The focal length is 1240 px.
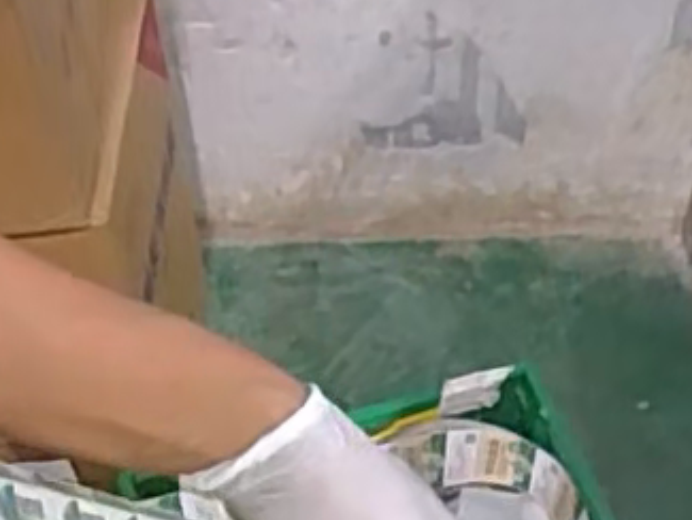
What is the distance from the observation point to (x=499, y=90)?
1465 mm

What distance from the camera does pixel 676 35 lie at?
142.8 centimetres

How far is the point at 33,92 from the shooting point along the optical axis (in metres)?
0.93

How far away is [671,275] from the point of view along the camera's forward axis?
5.301 feet

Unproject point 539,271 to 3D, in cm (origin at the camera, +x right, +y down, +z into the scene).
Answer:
(25.5, 1.6, 162.3)

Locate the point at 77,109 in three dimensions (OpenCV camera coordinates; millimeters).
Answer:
(-212, -118, 1012)

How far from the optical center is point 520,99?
4.849 feet

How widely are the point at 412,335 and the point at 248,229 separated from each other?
0.26 m

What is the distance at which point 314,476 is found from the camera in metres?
0.39

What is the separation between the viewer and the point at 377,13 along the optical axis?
4.501 feet

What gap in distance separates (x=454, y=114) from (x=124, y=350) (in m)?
1.14

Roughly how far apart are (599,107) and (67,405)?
1.20 metres

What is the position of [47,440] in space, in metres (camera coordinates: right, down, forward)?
(-0.095, 0.058, 0.399)

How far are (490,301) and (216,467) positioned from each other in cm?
120.3

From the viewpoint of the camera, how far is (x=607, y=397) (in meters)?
1.45

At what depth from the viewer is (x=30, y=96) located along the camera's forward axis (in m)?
0.93
